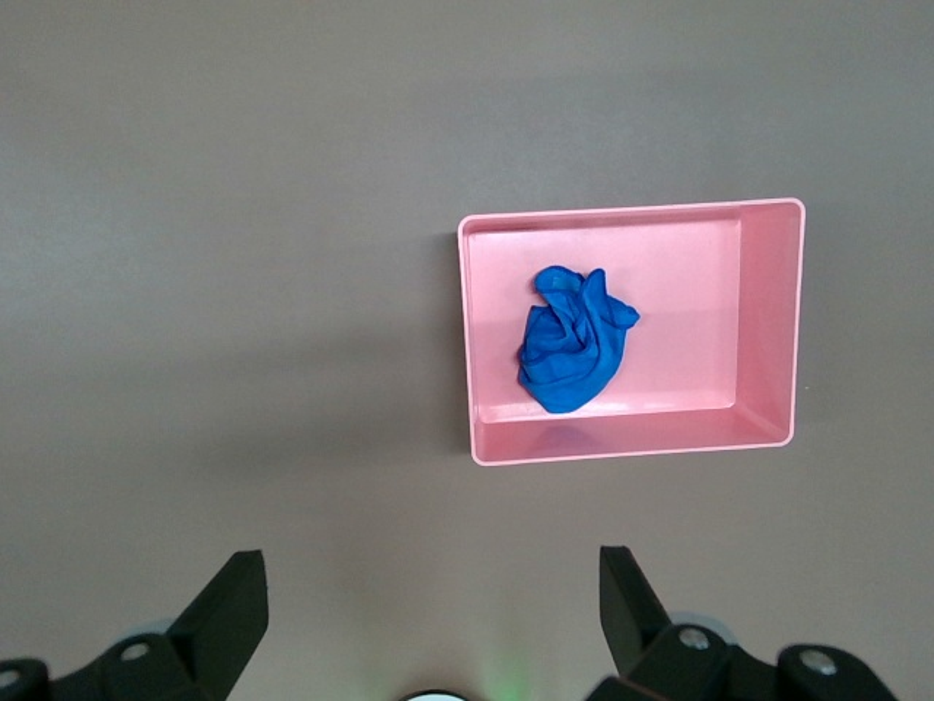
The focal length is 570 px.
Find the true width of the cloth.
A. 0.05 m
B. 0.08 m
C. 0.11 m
C
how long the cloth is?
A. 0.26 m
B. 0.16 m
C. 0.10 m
B
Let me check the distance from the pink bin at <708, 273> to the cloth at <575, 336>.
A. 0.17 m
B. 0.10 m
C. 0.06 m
A
